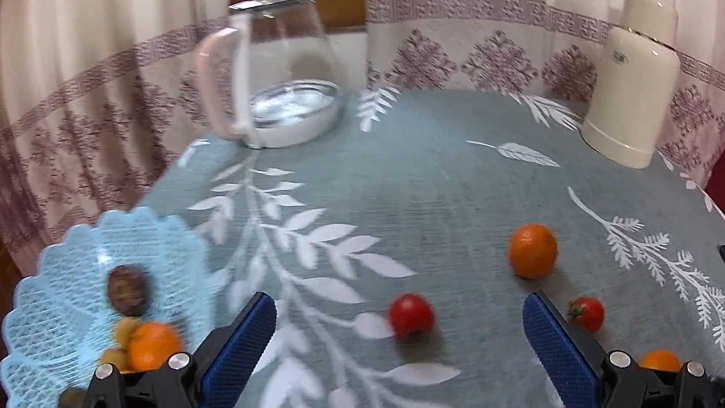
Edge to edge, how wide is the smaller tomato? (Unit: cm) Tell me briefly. 2.7 cm or so.
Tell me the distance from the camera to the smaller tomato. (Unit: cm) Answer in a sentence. The smaller tomato sits about 17.0 cm away.
